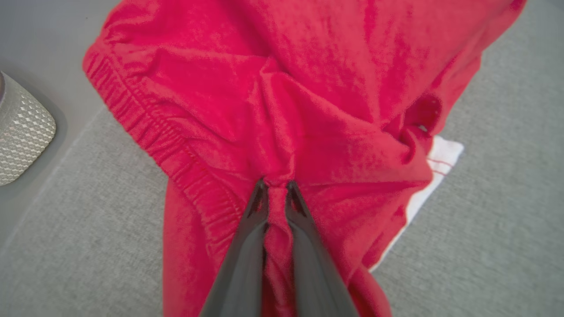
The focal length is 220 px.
[request] what is distance of the surface at (x=501, y=276) to the camera
[centimetres]
[reply] The surface at (x=501, y=276) sits about 9.5 centimetres away.
[request] Say whether the surface at (x=499, y=108) is located less than 6 centimetres from the camera that shot this. Write 1 for yes and 0 for no.
[reply] 0
[request] Identify whichever of the surface at (x=51, y=215) and the surface at (x=510, y=103) lies farther from the camera.
[reply] The farther one is the surface at (x=510, y=103).
[request] Checking: how far is the surface at (x=495, y=296) from my camera right now? [centimetres]
[reply] 9.2 centimetres, roughly.
[request] In this picture, how far from the camera is the surface at (x=453, y=183)? [centimetres]
[reply] The surface at (x=453, y=183) sits about 10.4 centimetres away.
